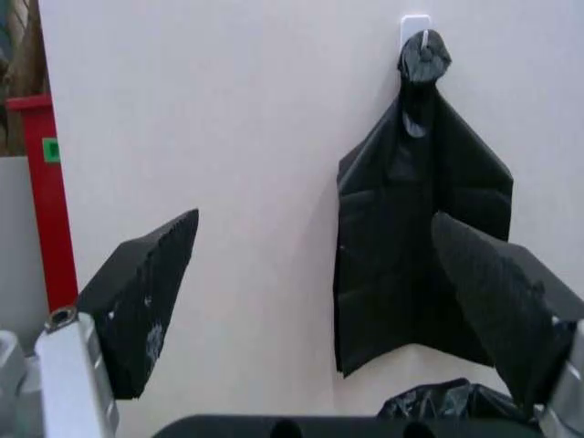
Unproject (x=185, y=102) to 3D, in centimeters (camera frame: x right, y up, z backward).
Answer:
(-17.2, 14.5, -48.7)

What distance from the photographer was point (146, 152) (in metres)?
0.496

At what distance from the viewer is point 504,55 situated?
494 millimetres

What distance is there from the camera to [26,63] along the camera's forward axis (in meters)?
0.771

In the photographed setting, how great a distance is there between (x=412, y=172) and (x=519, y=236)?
0.804 feet

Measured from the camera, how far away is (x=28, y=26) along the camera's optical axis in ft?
2.489

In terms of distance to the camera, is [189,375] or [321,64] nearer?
[321,64]

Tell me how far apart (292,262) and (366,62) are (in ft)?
0.932

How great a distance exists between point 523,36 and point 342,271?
42.2 cm

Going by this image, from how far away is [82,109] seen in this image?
48.2 cm

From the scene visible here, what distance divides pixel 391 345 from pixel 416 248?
146 millimetres

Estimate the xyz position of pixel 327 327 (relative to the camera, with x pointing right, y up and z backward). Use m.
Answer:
(0.070, -0.151, -0.558)

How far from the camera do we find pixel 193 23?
469 mm

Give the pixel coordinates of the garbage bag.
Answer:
(447, 401)

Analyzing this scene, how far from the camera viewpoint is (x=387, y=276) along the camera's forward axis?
1.669 feet

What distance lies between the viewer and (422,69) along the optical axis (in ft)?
1.498

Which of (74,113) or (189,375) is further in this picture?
(189,375)

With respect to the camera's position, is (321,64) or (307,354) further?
(307,354)
